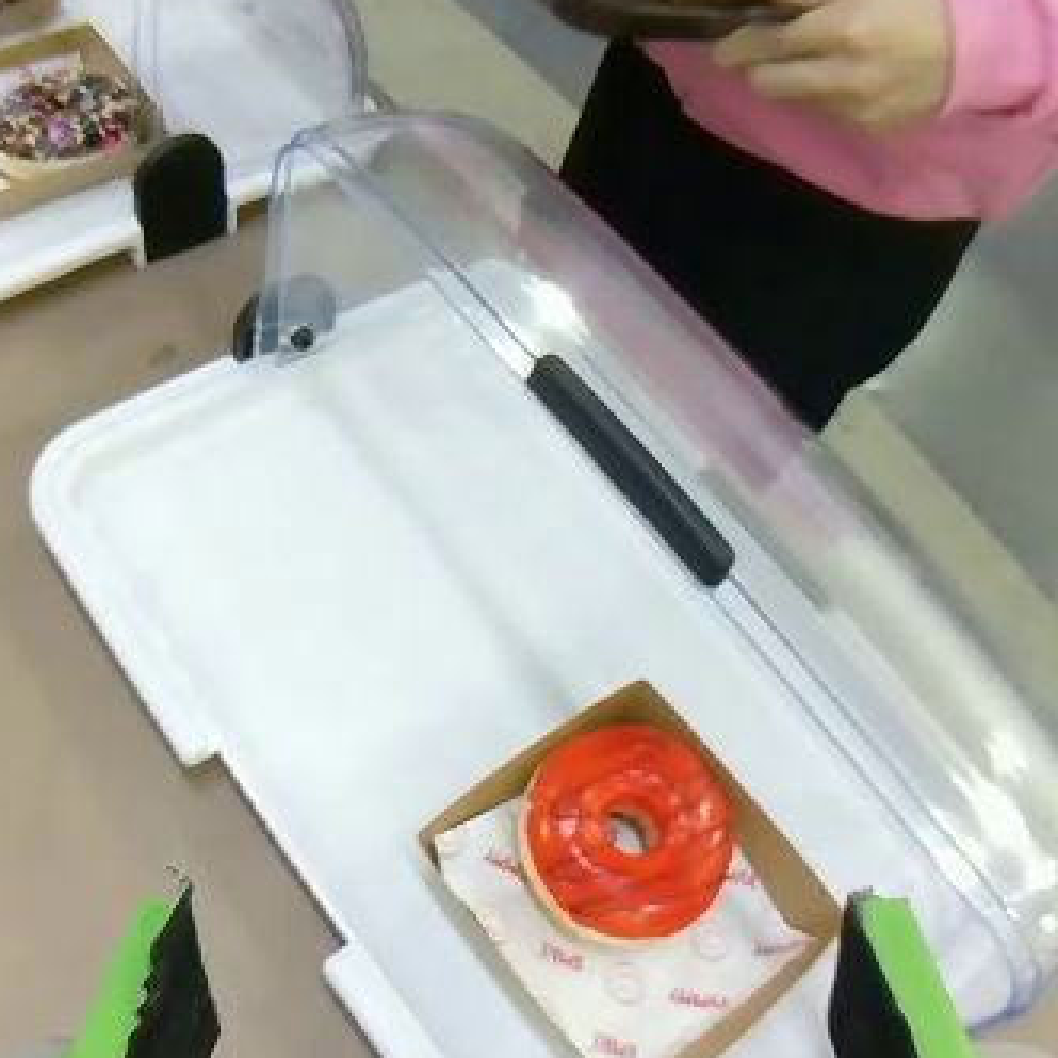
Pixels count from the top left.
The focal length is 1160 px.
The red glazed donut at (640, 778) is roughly 0.089 m across.
